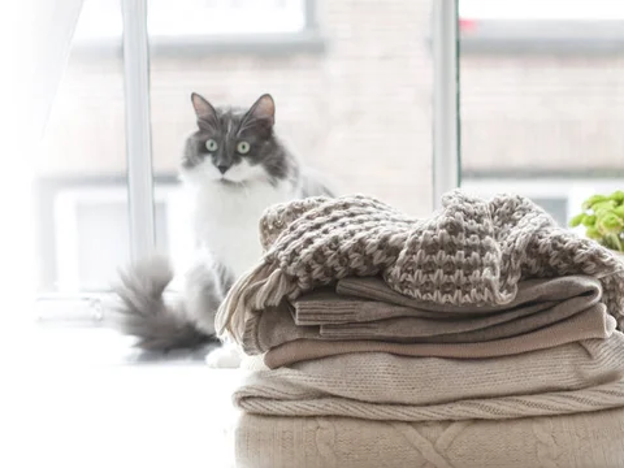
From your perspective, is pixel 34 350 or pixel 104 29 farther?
pixel 104 29

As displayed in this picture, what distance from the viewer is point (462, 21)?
1674mm

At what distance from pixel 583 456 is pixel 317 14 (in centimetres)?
101

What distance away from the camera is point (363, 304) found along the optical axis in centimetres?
89

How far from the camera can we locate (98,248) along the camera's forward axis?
1.79 m

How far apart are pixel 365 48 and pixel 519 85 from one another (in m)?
0.26

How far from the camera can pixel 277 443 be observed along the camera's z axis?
2.85 ft

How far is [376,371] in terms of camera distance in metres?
0.87

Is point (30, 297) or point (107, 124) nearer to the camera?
point (30, 297)

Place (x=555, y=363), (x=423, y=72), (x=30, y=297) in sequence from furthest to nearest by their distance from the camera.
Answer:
1. (x=423, y=72)
2. (x=30, y=297)
3. (x=555, y=363)

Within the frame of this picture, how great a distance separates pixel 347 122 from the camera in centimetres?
171

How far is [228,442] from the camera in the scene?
40.4 inches

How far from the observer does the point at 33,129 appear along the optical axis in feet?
4.53

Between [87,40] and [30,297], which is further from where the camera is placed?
[87,40]

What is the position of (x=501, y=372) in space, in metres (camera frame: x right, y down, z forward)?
(0.16, 0.12, 0.86)

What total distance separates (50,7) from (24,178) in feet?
0.75

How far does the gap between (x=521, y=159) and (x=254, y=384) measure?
37.1 inches

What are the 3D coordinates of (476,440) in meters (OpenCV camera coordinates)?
(0.14, 0.17, 0.86)

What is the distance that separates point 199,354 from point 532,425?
27.4 inches

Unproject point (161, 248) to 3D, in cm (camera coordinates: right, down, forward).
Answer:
(-25, 3, 176)

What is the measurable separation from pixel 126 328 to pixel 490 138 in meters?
0.66

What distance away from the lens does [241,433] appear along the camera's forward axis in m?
0.88

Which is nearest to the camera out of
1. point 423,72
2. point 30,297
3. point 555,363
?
point 555,363
